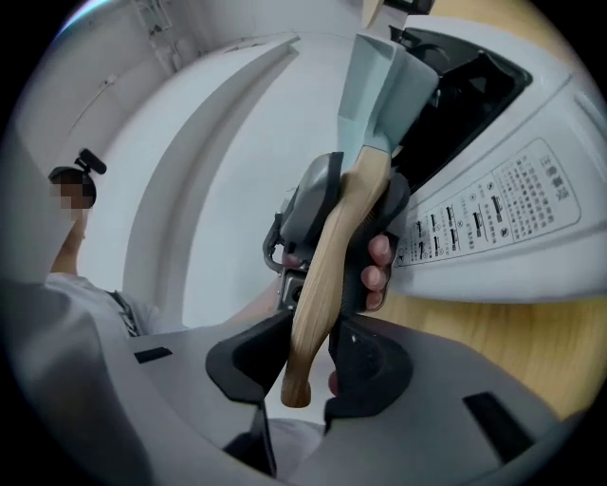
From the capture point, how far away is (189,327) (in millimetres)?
371

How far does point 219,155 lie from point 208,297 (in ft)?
1.888

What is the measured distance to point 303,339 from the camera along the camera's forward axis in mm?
83

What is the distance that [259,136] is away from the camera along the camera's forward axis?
539mm

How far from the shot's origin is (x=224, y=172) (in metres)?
0.497

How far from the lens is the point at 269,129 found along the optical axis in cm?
54.7

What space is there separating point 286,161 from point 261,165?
3.90 inches

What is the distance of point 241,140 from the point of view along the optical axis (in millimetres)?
535

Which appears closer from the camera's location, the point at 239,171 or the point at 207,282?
the point at 207,282

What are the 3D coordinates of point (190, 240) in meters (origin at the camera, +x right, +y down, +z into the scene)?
(-0.417, 0.003, 0.437)

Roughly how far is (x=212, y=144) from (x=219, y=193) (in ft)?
1.008

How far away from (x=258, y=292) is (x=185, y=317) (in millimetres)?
305

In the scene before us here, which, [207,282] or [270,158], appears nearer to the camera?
[207,282]

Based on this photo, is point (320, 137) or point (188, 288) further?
point (320, 137)

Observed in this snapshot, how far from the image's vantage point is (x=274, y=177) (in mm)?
486

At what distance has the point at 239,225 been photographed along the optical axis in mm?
447

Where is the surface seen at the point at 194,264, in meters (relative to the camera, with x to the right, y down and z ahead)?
(-0.381, 0.084, 0.419)

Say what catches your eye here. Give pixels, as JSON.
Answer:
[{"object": "handle", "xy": [333, 247]}]
